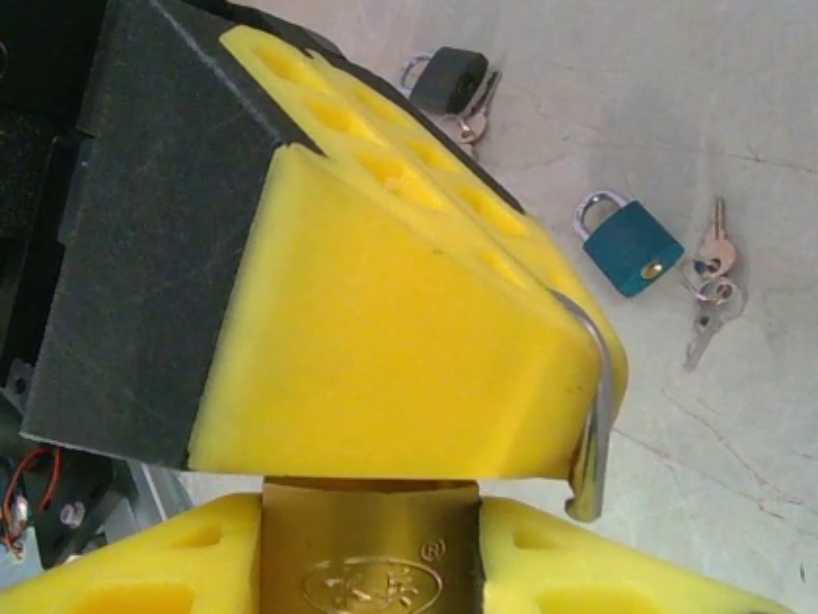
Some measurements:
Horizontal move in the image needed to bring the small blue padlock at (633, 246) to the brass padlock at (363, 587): left.
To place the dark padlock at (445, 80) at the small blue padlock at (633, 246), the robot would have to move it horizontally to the right in the image.
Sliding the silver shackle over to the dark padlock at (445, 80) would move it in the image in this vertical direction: up.
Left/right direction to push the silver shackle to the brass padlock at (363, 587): left.
